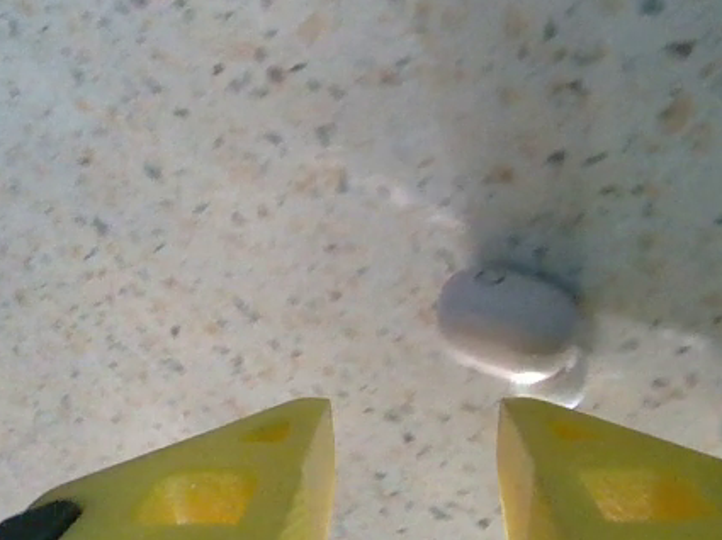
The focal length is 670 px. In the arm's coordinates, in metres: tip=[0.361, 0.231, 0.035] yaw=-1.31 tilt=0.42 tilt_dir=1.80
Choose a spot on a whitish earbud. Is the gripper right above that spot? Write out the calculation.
Whitish earbud: at (507, 323)
Spot straight below the gripper: (456, 357)
Error right in the image ~ 0.007 m
Error up in the image ~ 0.008 m
Image right, in the arm's axes = (cos(yaw), sin(yaw)) = (cos(-1.31), sin(-1.31)) = (0.258, -0.966)
Image up, in the arm's axes = (-sin(yaw), cos(yaw)) = (0.966, 0.258)
Move = error right * image right + error up * image up = 0.007 * (0.258, -0.966) + 0.008 * (0.966, 0.258) = (0.010, -0.005) m
Target = tip + move = (0.361, 0.231) + (0.010, -0.005) = (0.371, 0.226) m
Length of the move = sqrt(0.010**2 + (-0.005)**2) = 0.011 m
Lined up (within 0.02 m)? 0.011 < 0.02, so yes
